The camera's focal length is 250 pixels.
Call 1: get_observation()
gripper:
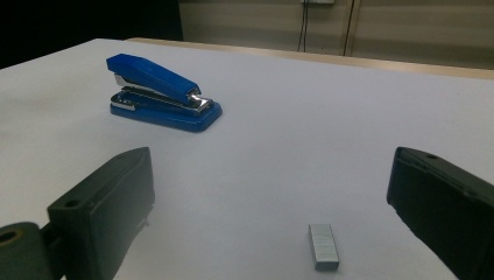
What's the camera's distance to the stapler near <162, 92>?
Around 26.5 cm.
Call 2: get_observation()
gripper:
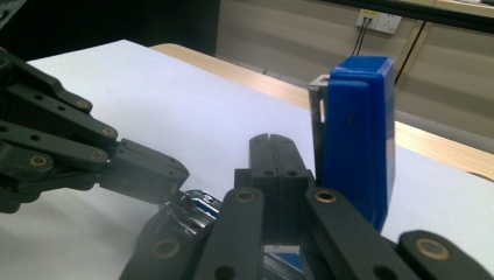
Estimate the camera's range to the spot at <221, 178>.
About 20.4 cm from the camera.
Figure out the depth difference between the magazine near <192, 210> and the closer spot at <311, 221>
Estimated 8.7 cm.
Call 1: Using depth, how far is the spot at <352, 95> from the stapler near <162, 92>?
About 21.5 cm, straight-line.
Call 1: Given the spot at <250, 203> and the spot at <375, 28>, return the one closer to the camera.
The nearer one is the spot at <250, 203>.
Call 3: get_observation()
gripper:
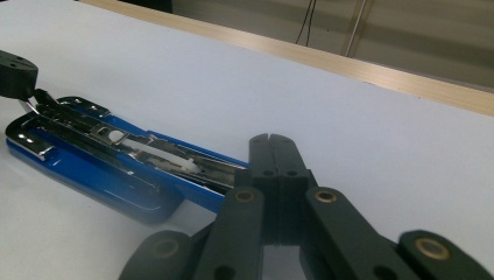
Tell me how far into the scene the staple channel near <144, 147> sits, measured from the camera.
13.7 cm from the camera.
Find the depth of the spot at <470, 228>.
14.6 cm or so.
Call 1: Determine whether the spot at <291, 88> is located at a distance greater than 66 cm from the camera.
No
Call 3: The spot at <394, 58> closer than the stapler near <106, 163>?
No
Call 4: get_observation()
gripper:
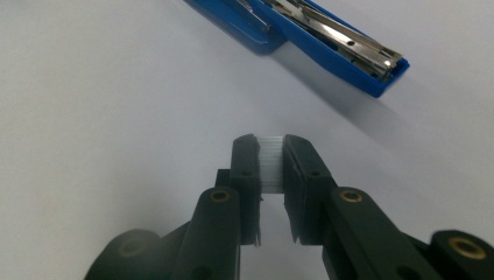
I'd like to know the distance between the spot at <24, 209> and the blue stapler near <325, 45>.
I'd say 21.3 cm.
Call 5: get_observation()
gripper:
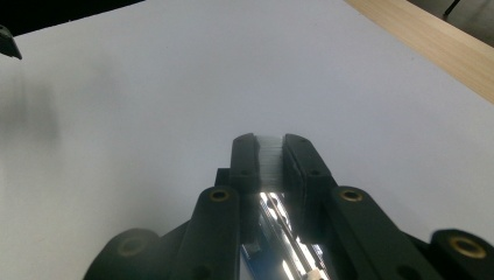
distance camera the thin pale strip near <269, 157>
10.0 cm from the camera.
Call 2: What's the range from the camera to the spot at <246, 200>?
The camera is 6.8 cm from the spot at <246, 200>.
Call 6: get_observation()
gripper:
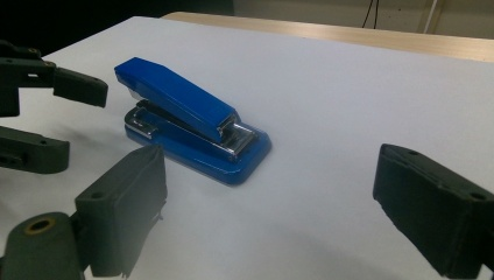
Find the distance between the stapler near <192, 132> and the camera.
I'd say 18.4 cm.
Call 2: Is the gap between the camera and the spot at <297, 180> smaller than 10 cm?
Yes
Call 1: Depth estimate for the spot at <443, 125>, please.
Estimated at 23.8 cm.
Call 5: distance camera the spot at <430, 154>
I'd say 18.9 cm.
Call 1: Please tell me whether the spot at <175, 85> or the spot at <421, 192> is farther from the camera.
Looks like the spot at <175, 85>.
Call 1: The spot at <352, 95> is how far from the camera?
Around 29.7 cm.
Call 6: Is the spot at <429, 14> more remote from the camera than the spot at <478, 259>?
Yes
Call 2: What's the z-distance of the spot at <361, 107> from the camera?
Estimated at 6.8 cm.
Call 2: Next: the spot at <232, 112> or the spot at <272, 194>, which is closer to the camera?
I'd say the spot at <272, 194>.
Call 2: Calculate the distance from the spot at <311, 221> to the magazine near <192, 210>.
They're about 10.2 cm apart.
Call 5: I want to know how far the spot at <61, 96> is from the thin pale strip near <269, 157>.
~26.7 cm
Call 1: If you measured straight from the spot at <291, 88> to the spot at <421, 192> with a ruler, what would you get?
Close to 26.1 cm.
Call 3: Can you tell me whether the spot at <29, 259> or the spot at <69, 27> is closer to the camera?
The spot at <29, 259> is closer.
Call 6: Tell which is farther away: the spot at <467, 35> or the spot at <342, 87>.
The spot at <467, 35> is further away.
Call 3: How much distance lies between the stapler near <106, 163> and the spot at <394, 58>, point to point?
Best guess: 140.7 cm.
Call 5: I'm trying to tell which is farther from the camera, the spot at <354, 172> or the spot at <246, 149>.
The spot at <354, 172> is farther.
